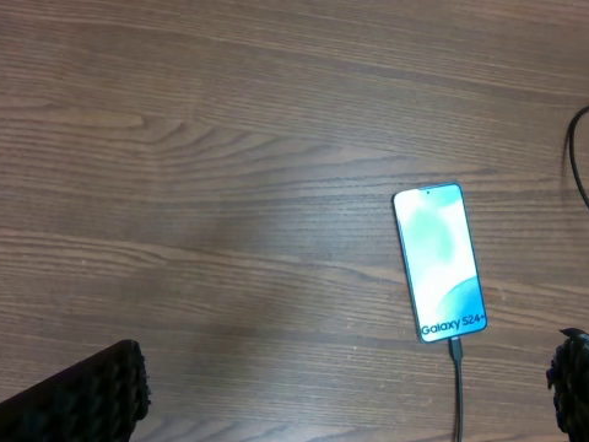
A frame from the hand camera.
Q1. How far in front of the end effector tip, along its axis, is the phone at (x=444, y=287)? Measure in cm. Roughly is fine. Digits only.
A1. 27

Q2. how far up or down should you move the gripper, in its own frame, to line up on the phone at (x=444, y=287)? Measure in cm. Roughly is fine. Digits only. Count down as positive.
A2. 17

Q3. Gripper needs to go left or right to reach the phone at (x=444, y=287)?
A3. right

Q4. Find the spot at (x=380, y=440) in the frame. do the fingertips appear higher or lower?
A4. higher

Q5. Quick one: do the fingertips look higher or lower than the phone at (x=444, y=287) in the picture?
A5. lower

